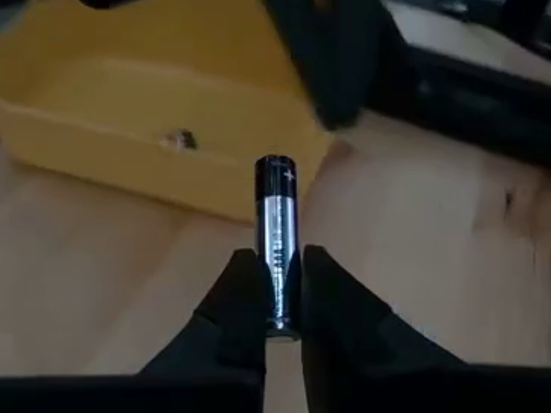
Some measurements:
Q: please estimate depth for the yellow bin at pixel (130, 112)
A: 31.1 centimetres
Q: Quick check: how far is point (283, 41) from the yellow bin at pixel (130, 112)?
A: 20.9 centimetres
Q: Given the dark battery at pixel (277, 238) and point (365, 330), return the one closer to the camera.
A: point (365, 330)
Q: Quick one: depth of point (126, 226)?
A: 25.3 centimetres
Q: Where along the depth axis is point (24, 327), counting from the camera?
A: 20.7 centimetres
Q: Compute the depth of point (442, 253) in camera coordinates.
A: 27.3 centimetres
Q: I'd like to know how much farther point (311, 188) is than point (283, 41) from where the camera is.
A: 16.6 centimetres
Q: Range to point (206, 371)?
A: 6.0 centimetres
